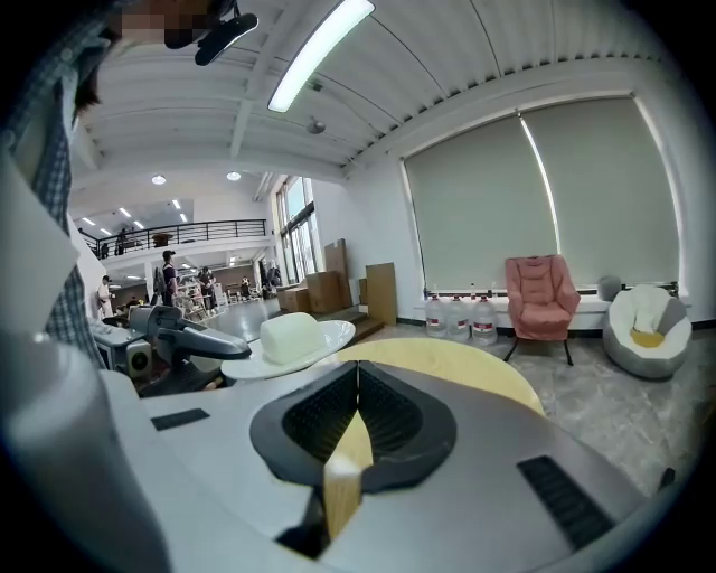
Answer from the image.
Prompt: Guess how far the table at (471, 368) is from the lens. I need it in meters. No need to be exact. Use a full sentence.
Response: The table at (471, 368) lies at roughly 0.36 meters from the camera.

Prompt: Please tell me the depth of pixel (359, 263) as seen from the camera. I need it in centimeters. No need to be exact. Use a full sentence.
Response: From the viewpoint of this photo, pixel (359, 263) is 308 centimeters away.

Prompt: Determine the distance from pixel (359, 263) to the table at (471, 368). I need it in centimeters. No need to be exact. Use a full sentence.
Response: Measured point to point, pixel (359, 263) and the table at (471, 368) are 279 centimeters apart.

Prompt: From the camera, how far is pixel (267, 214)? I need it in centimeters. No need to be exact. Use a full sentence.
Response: Pixel (267, 214) is at a depth of 650 centimeters.

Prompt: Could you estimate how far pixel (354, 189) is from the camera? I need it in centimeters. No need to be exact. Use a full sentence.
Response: Measured from the camera, pixel (354, 189) is 288 centimeters away.

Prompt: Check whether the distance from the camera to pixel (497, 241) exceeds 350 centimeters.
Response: no

